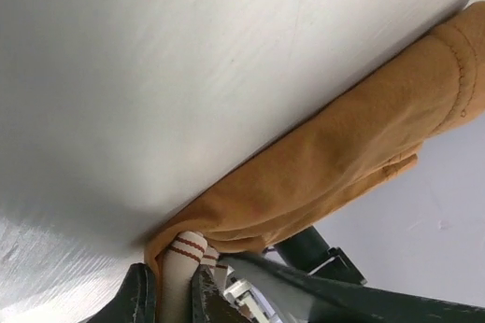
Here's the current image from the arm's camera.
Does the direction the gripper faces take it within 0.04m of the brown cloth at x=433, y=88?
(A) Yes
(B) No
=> B
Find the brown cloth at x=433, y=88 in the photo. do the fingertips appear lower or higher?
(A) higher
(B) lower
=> B
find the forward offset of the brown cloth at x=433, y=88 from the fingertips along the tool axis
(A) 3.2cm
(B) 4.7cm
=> B
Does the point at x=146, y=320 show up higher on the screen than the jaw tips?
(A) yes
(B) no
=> B
